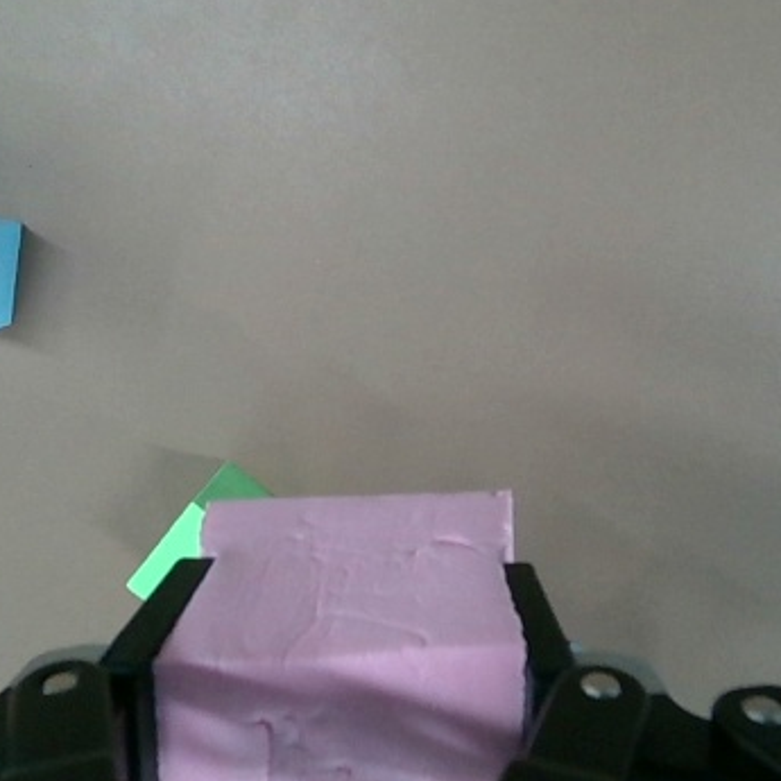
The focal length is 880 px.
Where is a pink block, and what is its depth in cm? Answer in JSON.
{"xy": [342, 666], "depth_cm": 12.7}
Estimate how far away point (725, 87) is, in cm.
44.0
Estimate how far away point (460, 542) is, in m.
0.16
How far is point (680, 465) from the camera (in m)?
0.47
